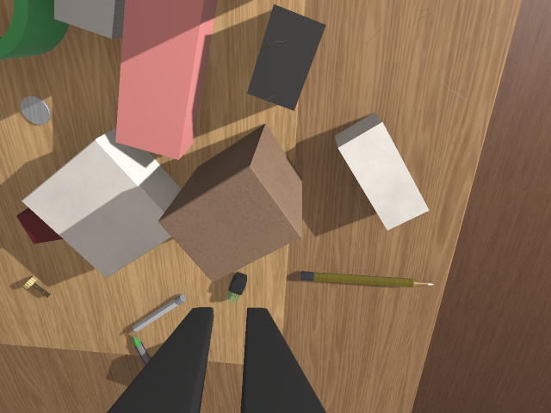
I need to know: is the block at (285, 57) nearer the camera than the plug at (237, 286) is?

Yes.

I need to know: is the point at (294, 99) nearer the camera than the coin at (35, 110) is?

Yes.

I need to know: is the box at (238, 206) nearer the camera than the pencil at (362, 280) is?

Yes.

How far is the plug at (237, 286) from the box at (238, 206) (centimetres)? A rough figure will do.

From the plug at (237, 286) to the box at (238, 206) it is 16 cm.

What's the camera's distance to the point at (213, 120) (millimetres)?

Along the camera's viewing axis, the point at (213, 120) is 300 mm out.

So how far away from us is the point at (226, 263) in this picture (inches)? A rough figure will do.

The camera is separated from the point at (226, 263) by 10 in.

